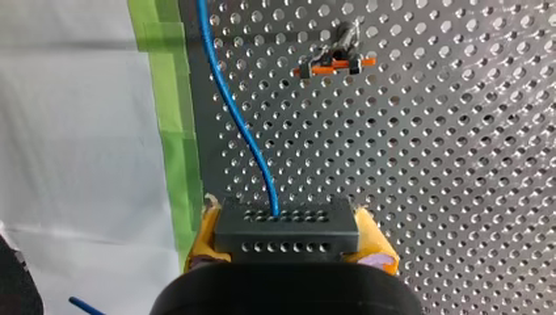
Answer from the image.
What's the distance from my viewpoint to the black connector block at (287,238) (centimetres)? 10.7 centimetres
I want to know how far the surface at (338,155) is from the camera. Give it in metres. 0.393 metres
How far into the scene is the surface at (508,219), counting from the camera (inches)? 15.1 inches
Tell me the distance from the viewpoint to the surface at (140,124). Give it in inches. 16.8 inches
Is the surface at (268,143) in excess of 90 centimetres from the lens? nope
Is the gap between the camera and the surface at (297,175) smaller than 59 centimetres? yep
